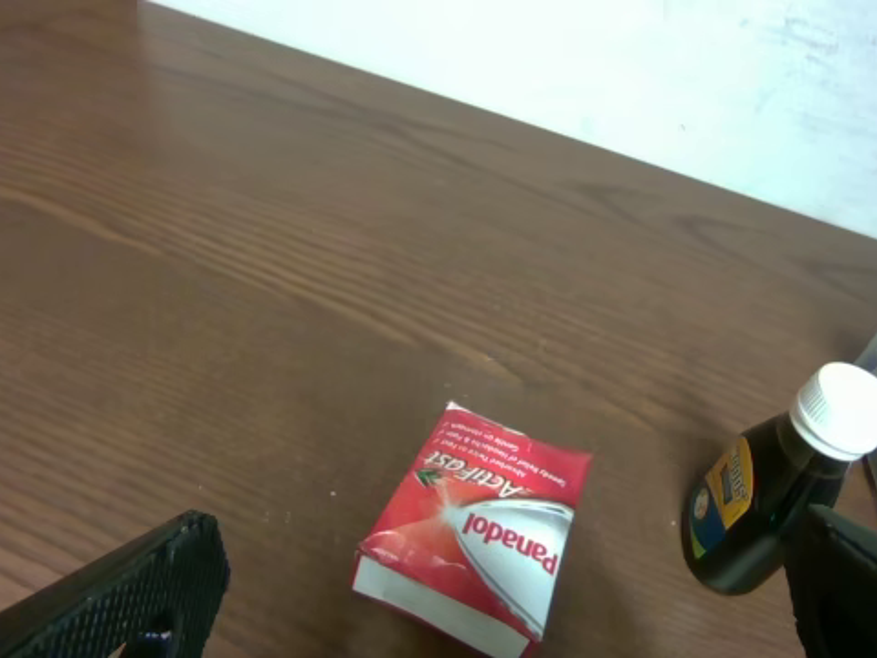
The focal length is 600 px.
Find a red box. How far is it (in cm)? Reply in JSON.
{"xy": [461, 560], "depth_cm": 21.5}
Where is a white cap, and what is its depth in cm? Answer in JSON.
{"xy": [846, 412], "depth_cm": 20.3}
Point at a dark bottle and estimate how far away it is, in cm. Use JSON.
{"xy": [777, 474], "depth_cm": 22.3}
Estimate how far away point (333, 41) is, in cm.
60.5
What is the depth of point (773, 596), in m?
0.268
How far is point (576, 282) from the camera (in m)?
0.416
